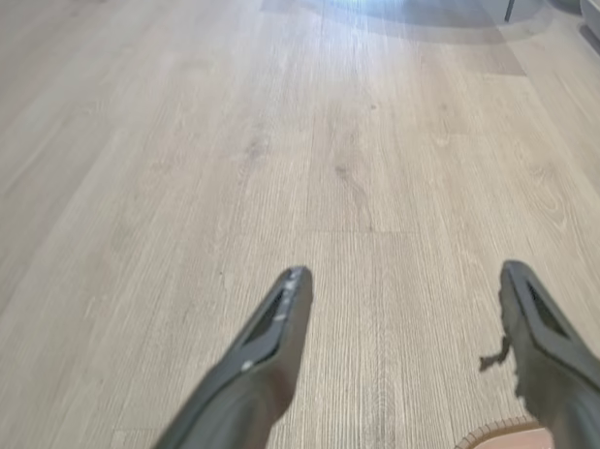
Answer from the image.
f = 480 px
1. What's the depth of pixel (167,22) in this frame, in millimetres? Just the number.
1391
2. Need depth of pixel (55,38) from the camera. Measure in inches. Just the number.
51.8
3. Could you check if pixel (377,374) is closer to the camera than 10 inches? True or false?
false
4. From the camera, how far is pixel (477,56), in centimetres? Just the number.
124.4
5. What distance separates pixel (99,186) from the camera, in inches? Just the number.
34.8
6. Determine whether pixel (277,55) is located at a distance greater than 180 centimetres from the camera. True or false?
false
